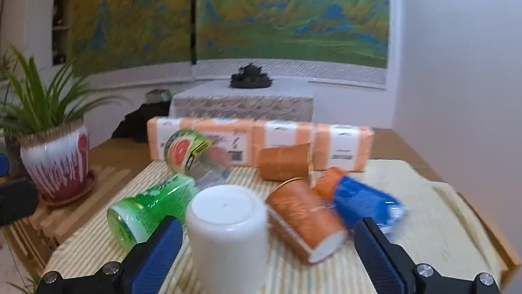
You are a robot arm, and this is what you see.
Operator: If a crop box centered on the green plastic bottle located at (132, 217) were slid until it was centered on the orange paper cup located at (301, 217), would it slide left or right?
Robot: right
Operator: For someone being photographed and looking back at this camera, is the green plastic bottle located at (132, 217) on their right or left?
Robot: right
